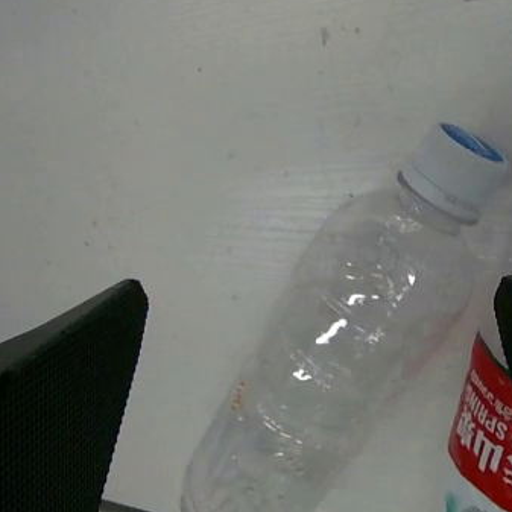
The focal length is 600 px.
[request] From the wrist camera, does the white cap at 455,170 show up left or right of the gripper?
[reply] right
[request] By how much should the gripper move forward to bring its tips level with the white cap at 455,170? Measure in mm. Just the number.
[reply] 78
